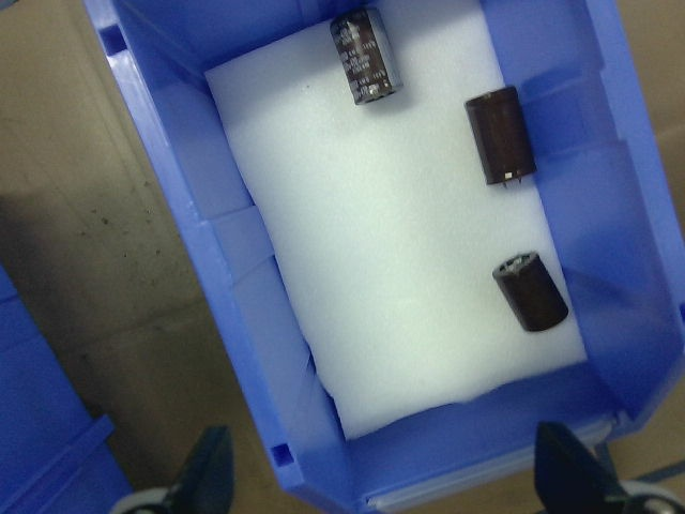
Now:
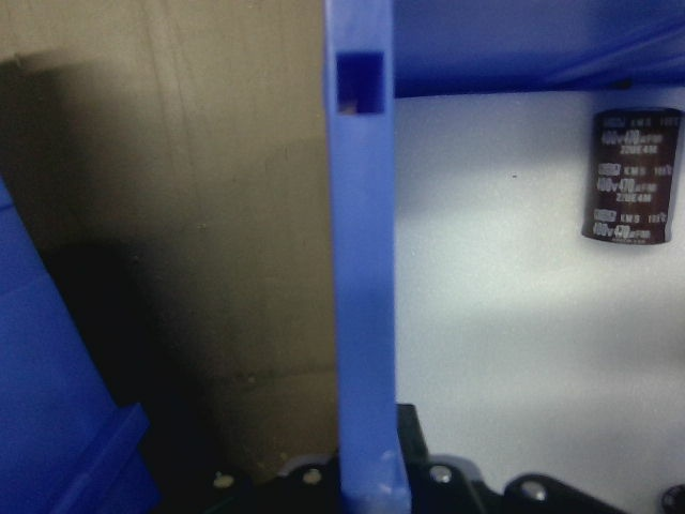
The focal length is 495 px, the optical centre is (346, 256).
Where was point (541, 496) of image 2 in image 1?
on the gripper
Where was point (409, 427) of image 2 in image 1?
on the gripper
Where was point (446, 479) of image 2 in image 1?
on the gripper
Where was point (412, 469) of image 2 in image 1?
on the gripper
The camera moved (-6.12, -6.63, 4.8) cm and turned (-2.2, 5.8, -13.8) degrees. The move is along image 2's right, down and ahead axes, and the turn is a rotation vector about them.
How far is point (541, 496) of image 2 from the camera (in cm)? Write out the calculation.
In image 1: it moves with the camera, so can't triangulate
Depth ≈ 10.3 cm
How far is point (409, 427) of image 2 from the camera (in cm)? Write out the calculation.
In image 1: it moves with the camera, so can't triangulate
Depth ≈ 13.9 cm
